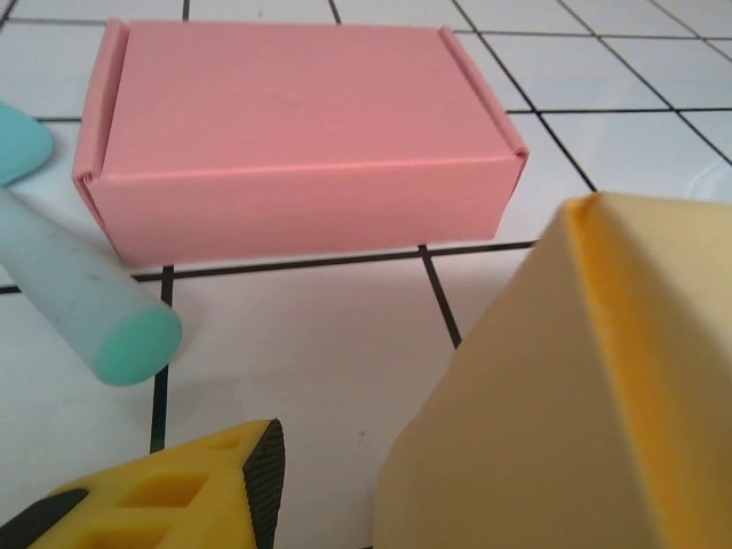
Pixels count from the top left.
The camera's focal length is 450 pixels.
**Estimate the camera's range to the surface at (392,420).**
Around 14.2 cm.

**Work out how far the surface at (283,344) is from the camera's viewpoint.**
Somewhere near 15.4 cm.

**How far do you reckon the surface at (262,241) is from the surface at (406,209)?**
Approximately 5.5 cm.

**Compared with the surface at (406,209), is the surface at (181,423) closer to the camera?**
Yes

